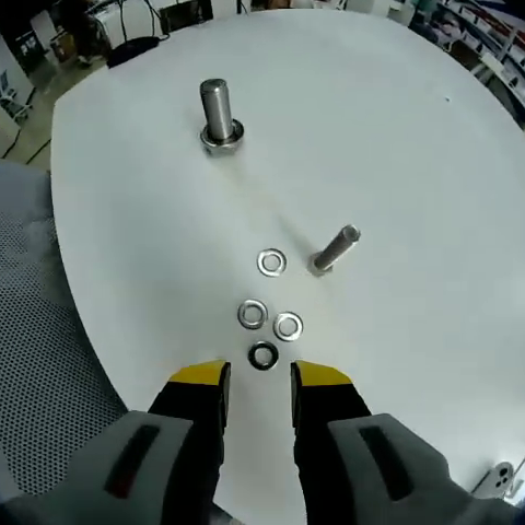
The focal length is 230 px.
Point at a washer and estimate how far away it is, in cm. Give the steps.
Position in the image: (288, 316)
Opposite edges: (274, 320), (301, 333)
Size in pixels = √((301 − 274)² + (333 − 320)²) = 30 px
Physical size ≈ 2.0 cm
Distance = focal length × physical size / size in pixels = 230 × 2.0 / 30 = 15.3 cm
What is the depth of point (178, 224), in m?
0.168
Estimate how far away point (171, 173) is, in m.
0.181
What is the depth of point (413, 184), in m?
0.170
